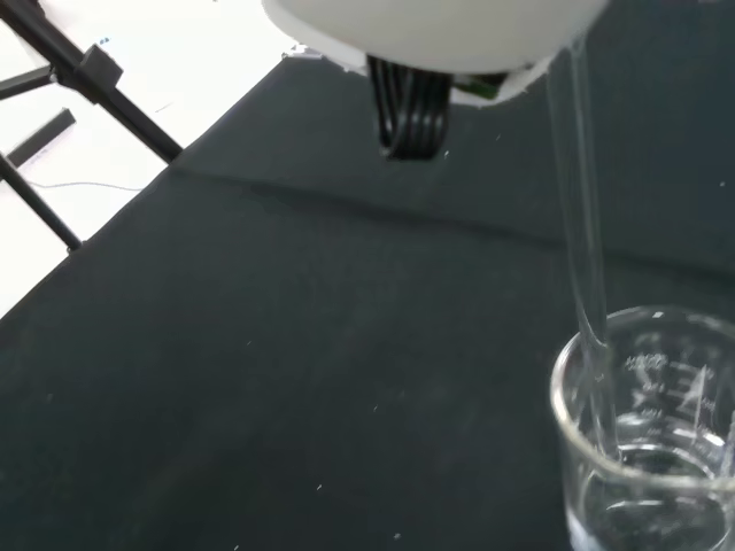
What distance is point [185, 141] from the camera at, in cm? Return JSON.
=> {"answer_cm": 210.8}
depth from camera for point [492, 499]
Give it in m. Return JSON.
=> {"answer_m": 0.313}
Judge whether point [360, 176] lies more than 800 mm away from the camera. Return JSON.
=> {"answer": false}
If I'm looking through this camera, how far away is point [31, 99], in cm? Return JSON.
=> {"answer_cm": 244.2}
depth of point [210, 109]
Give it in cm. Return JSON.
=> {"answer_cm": 221.4}
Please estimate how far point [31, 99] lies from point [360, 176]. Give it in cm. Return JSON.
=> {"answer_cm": 232.0}
